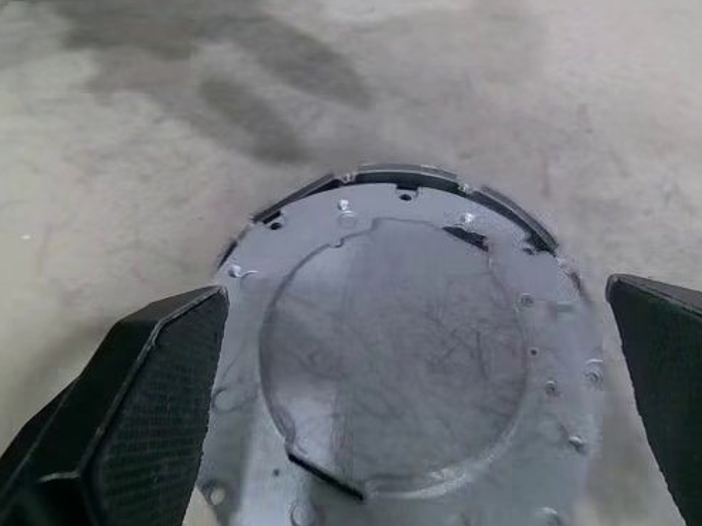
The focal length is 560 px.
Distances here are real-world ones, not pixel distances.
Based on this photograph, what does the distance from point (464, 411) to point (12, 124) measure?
0.212 meters

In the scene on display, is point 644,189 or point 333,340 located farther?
point 644,189

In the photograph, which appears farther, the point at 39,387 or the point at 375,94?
the point at 375,94

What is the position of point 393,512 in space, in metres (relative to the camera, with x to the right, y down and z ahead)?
(0.007, 0.040, 0.091)

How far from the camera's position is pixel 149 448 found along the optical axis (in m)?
0.069

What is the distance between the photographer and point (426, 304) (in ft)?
0.370

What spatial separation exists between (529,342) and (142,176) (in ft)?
0.518

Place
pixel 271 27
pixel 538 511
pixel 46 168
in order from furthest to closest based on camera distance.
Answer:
pixel 271 27
pixel 46 168
pixel 538 511

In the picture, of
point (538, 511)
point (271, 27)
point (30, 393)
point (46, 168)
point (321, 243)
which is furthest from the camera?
point (271, 27)

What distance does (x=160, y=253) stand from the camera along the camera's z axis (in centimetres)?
18.8

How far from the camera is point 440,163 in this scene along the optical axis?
0.715 feet

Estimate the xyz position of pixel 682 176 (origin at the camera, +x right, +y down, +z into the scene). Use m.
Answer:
(0.134, -0.035, 0.220)

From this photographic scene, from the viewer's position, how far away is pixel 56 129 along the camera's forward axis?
221 mm

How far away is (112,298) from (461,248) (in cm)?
11.5

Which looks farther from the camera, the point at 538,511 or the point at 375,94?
the point at 375,94

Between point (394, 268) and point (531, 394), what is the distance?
0.037m

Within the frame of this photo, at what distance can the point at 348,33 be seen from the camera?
0.875 ft

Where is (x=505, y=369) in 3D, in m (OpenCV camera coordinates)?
(0.029, 0.020, 0.104)

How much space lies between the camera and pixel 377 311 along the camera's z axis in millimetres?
113

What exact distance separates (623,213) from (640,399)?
135 millimetres

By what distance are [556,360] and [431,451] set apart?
0.095 feet

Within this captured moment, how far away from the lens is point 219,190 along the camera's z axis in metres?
0.205

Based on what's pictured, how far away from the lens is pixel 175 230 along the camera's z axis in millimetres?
194
